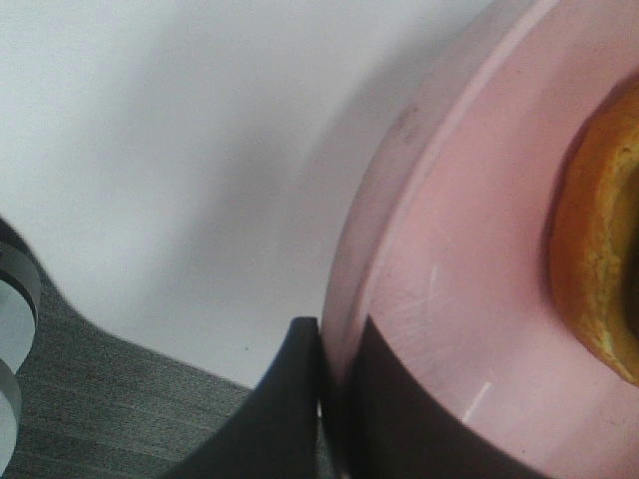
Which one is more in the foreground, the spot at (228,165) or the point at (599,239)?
point at (599,239)
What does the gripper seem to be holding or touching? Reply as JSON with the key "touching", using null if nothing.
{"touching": "rim of the pink dish"}
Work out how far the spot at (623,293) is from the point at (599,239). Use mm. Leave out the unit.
18
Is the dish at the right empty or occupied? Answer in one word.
Occupied
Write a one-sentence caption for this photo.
A close-up of a pale pink dish with a curved orange-brown item in it, beside a white surface with a rounded corner on grey wood.
